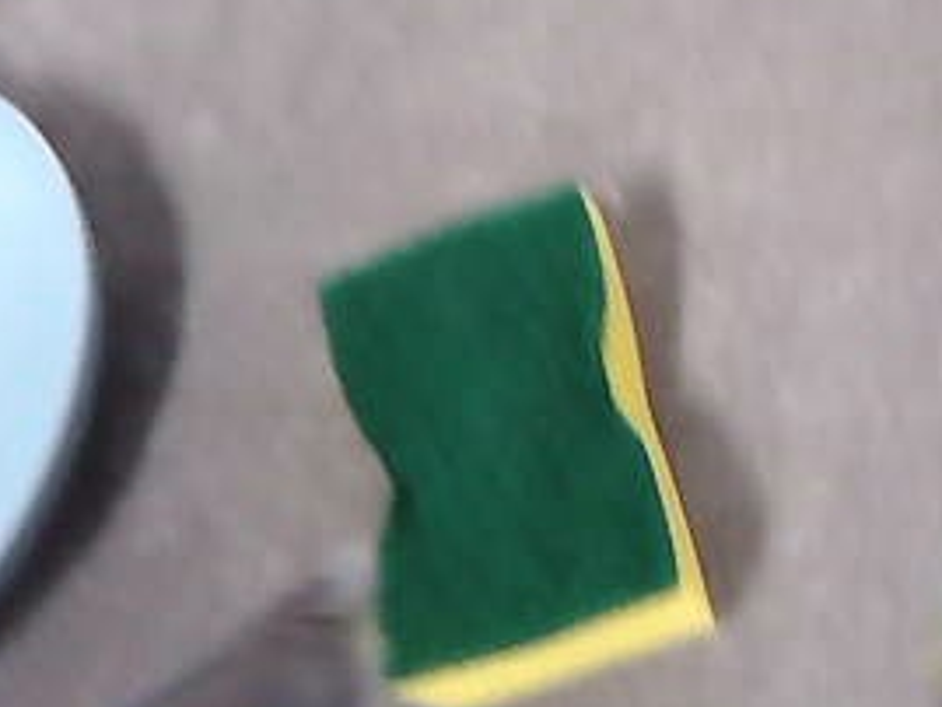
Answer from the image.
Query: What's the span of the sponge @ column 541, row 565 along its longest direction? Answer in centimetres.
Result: 10.1 cm.
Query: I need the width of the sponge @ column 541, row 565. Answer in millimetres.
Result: 58 mm.
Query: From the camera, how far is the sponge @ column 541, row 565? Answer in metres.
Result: 0.316 m.
